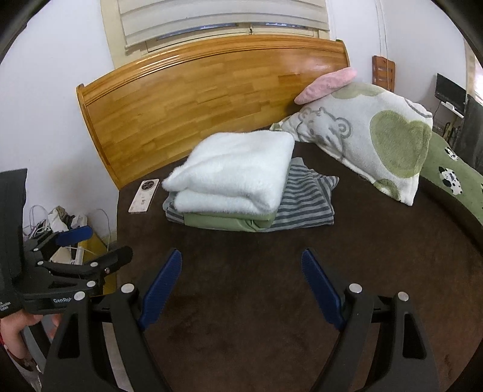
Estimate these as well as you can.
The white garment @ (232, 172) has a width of twenty-five centimetres.
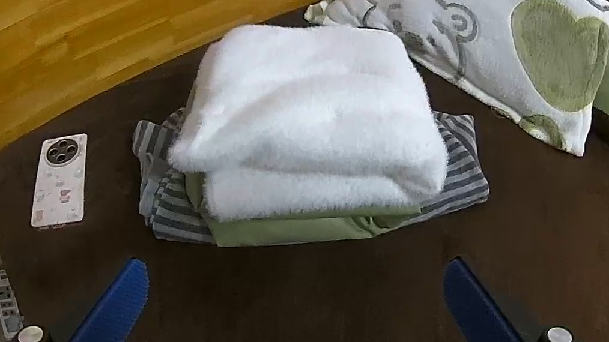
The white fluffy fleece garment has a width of twenty-six centimetres.
